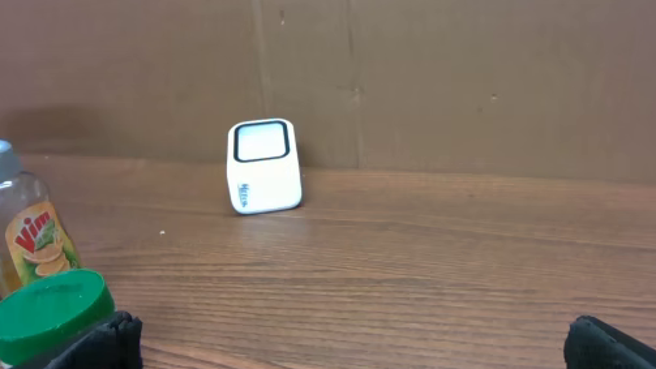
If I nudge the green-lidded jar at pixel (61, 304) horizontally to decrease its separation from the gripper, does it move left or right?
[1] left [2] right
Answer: 2
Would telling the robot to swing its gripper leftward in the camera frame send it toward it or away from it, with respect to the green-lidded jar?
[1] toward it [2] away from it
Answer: 1
